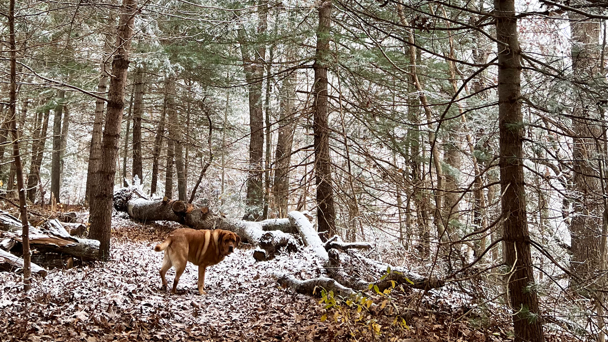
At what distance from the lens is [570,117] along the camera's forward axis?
3715mm

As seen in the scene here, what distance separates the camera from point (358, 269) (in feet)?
24.6

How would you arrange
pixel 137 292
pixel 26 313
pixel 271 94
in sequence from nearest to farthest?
pixel 26 313 → pixel 137 292 → pixel 271 94

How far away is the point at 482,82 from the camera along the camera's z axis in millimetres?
10463

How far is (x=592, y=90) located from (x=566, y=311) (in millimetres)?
2229

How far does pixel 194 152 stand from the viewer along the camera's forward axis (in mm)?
16838

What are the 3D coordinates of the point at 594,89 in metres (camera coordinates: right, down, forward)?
(2.71, -0.76, 3.77)

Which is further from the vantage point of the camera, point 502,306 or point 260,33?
point 260,33

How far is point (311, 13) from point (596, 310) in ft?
26.4

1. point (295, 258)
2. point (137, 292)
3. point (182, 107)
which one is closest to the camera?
point (137, 292)

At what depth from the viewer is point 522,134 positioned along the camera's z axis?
4315mm

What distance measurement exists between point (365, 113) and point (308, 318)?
5.06 metres

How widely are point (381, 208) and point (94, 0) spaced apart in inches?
352

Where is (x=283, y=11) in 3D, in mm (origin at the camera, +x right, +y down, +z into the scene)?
(-456, -3595, 9095)

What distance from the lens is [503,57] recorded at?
4.36m

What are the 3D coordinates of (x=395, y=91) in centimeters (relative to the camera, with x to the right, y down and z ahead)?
(208, -182, 917)

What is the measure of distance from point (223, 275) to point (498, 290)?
16.5 feet

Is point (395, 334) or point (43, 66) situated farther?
point (43, 66)

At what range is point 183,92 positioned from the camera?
16.1 meters

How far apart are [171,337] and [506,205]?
4233mm

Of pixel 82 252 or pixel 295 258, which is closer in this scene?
pixel 82 252

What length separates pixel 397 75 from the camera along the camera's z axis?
908cm

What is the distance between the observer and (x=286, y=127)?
12.3m
